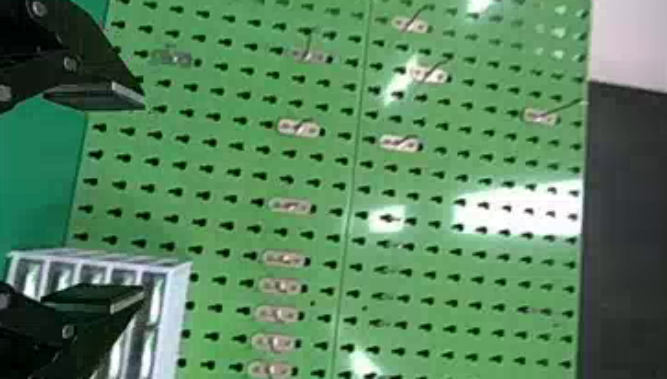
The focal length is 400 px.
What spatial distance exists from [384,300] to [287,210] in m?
0.250

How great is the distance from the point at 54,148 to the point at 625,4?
52.75 inches

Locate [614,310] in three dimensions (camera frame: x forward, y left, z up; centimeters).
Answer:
(90.9, -62.5, -26.9)

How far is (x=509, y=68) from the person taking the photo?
2.817ft

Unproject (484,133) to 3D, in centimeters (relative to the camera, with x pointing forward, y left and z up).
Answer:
(82.8, -30.6, 11.4)

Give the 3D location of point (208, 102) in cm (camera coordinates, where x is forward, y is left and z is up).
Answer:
(73.2, 23.5, 16.3)

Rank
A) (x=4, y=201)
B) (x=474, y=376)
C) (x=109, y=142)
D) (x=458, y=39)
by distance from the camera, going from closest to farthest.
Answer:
(x=4, y=201)
(x=109, y=142)
(x=474, y=376)
(x=458, y=39)

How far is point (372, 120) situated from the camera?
786 millimetres

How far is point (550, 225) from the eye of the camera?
2.723ft

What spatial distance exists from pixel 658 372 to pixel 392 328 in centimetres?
65.3

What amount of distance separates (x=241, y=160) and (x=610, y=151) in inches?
32.70

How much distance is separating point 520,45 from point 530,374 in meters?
0.674

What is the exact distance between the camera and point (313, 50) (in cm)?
78.2

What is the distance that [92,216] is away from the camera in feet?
2.200

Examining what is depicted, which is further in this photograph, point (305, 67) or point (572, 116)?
point (572, 116)

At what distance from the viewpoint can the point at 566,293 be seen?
0.822 m

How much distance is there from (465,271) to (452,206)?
12.8 centimetres

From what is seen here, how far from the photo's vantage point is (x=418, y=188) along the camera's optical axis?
0.787 m

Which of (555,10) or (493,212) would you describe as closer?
(493,212)

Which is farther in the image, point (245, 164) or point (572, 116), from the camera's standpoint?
point (572, 116)

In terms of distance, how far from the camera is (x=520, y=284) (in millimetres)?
818

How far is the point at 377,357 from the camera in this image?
0.738 meters

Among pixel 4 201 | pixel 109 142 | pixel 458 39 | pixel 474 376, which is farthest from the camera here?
pixel 458 39
